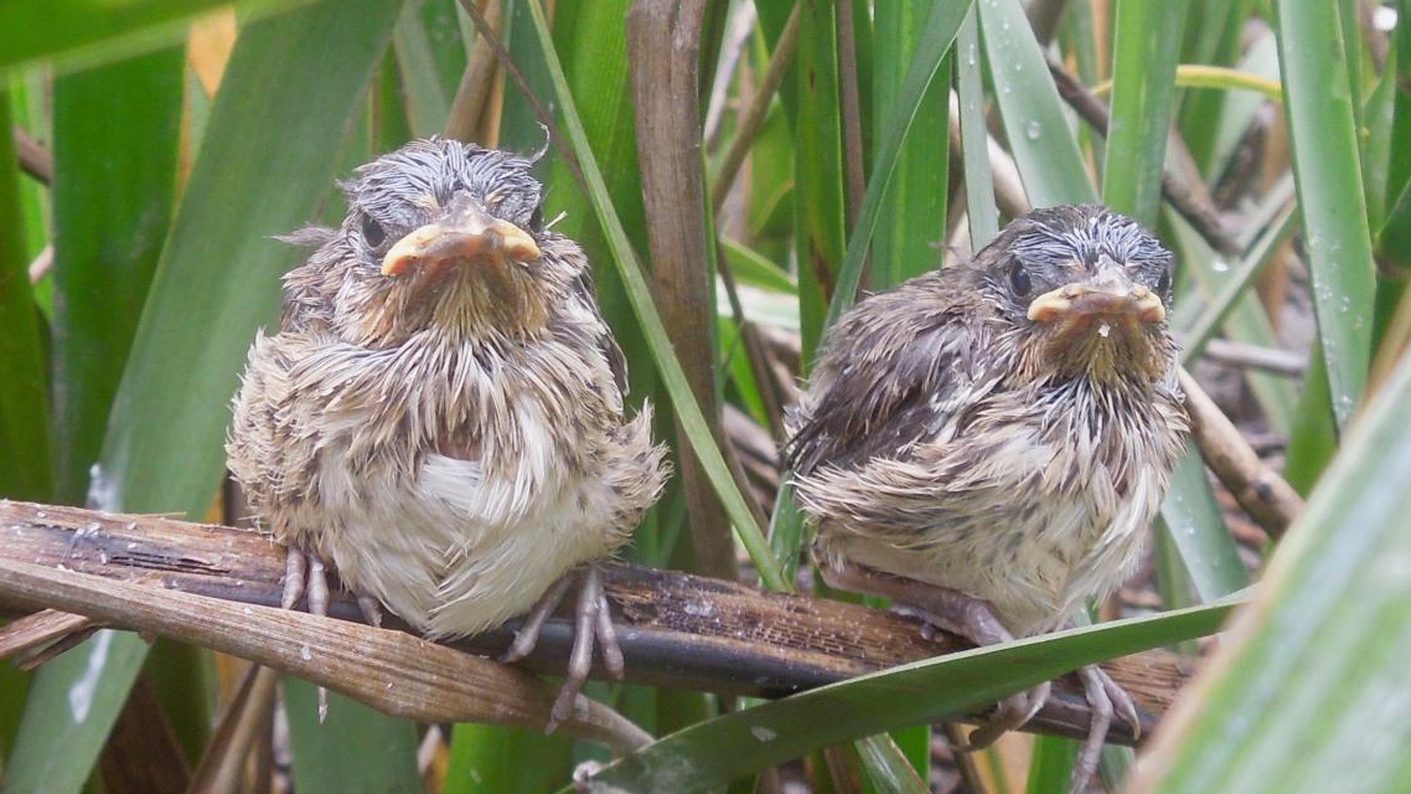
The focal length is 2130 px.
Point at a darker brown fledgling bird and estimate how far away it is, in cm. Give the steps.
Pixel: (1002, 437)
Edge pixels: (975, 742), (1066, 206)
Apparent size = √((1066 − 975)² + (742 − 206)²) = 544 px
True size ≈ 6.9 cm
Depth = focal length × true size ÷ apparent size = 2130 × 6.9 ÷ 544 = 27.0 cm
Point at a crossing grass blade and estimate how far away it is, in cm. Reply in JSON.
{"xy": [771, 742], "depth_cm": 22.5}
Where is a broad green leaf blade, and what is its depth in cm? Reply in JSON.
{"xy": [191, 380], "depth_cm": 24.5}
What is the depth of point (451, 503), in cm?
23.9
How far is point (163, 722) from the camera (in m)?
0.290
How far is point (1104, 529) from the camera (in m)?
0.269
